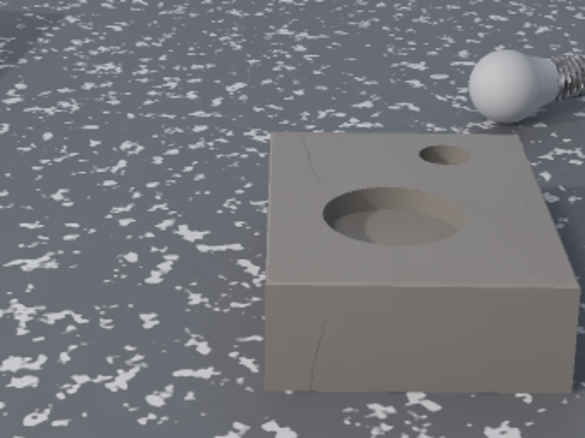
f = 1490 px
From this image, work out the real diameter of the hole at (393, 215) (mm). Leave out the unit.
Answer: 27
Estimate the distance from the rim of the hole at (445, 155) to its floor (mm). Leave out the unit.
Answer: 4
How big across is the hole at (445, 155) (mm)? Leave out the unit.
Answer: 11
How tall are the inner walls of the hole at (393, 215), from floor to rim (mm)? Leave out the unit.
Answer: 5
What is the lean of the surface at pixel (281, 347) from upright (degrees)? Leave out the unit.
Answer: 0
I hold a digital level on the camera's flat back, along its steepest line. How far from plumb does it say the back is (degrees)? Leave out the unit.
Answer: 24
